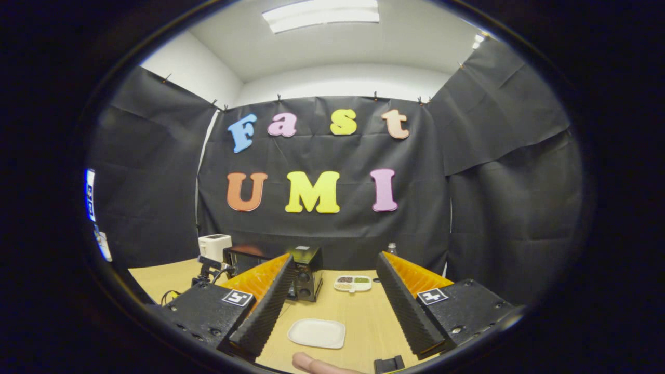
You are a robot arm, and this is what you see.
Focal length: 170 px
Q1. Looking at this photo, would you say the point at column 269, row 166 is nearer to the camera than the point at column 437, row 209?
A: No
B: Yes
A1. A

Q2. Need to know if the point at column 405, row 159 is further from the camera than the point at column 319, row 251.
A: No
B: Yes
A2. B

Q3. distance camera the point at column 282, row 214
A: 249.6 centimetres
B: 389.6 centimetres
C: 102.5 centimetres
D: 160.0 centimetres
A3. C

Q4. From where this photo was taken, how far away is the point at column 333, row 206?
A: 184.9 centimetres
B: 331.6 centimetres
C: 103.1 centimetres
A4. C

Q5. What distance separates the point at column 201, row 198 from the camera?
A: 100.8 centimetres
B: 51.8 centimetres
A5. A

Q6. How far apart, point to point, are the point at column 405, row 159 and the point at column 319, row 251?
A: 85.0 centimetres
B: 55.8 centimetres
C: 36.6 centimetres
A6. A

